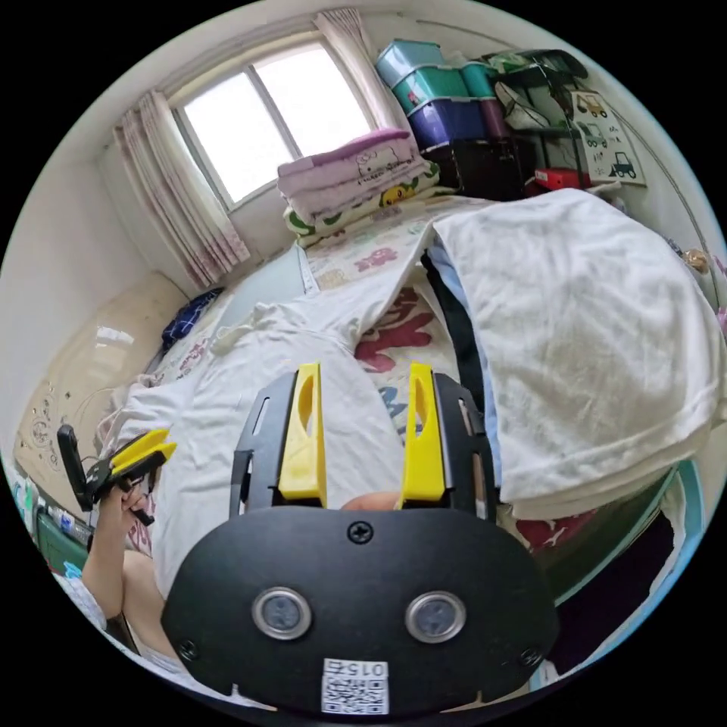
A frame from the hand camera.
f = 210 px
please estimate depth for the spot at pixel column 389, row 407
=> around 15.8 inches
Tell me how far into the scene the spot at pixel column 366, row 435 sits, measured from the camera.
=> around 13.8 inches
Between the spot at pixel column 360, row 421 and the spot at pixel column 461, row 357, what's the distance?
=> around 8.2 inches
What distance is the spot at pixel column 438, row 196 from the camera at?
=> around 57.6 inches
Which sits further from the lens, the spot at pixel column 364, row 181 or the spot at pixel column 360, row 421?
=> the spot at pixel column 364, row 181
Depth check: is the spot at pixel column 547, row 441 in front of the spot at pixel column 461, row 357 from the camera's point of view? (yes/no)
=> yes
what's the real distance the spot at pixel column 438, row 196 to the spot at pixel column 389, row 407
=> around 79.6 inches
